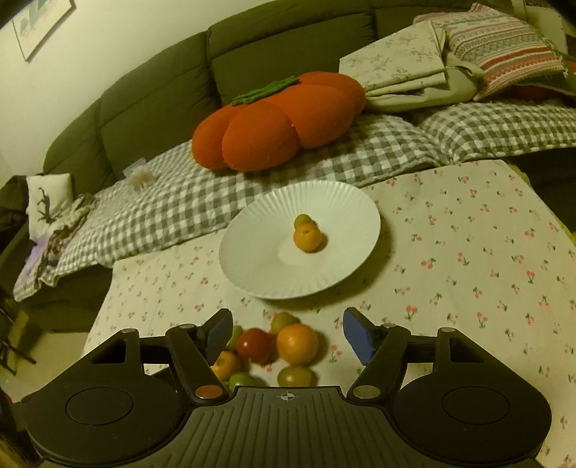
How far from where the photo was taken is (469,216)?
302 mm

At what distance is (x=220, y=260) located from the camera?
34.1 centimetres

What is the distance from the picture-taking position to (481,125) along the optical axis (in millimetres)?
364

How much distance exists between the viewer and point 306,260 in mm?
349

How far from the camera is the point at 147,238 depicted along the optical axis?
1.636ft

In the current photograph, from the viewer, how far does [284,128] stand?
393 mm

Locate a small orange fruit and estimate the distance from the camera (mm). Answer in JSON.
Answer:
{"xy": [306, 237], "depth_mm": 341}

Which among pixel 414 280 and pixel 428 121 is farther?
pixel 428 121

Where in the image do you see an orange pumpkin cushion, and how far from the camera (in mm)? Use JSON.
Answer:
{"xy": [273, 122], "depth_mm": 393}

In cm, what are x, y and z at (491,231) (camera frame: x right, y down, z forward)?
(25.6, -2.2, 27.0)

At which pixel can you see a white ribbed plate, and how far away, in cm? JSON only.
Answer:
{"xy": [259, 230], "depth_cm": 39.4}

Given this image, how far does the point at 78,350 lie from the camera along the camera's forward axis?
2.843ft

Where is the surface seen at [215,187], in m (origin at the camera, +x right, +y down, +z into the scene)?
(-0.137, -0.116, 0.480)

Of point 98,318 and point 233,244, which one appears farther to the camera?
point 98,318

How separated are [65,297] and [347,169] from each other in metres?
0.973

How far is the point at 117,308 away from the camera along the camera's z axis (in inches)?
16.81

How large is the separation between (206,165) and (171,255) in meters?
0.182

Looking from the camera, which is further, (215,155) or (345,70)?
(345,70)

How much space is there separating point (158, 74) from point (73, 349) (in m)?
1.266

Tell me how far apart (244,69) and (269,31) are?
16.5cm
